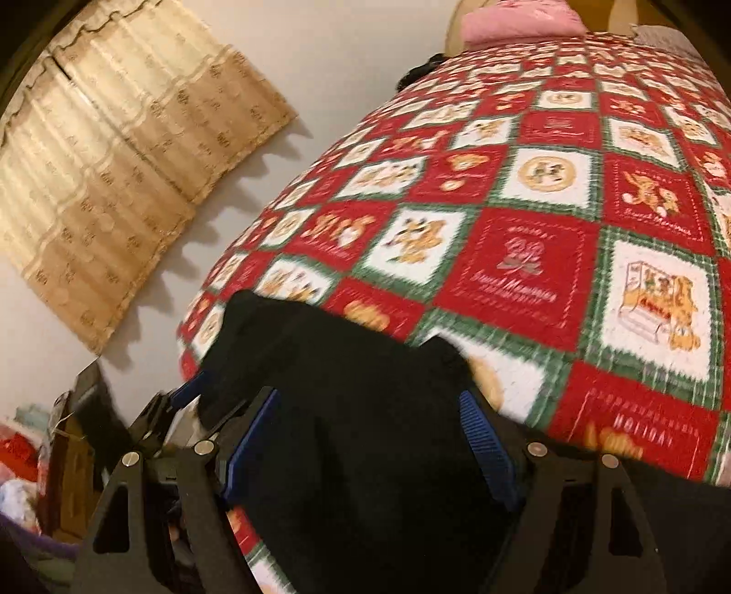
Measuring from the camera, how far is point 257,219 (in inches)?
22.11

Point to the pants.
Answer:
(343, 388)

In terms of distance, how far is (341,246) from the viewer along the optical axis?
27.8cm

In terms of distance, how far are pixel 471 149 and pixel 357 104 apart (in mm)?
1615

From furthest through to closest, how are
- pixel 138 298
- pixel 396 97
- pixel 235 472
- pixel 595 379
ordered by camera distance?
pixel 138 298
pixel 396 97
pixel 595 379
pixel 235 472

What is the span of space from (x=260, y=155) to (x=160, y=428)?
4.571ft

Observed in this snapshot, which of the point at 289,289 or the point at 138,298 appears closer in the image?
the point at 289,289

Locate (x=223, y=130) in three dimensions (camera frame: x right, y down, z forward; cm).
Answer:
(-66.9, -85.1, 96.8)

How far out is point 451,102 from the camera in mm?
386

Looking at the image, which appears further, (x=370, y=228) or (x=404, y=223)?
(x=370, y=228)

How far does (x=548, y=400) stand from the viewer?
0.103 metres

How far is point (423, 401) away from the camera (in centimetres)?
13.3

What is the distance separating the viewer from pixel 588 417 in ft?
0.287

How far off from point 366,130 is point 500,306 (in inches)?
21.98

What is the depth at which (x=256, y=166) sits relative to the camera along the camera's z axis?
1197 mm

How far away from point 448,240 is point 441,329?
76 mm

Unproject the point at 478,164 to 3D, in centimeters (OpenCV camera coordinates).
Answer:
(10.5, -14.4, 22.9)

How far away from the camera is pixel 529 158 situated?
0.192 metres
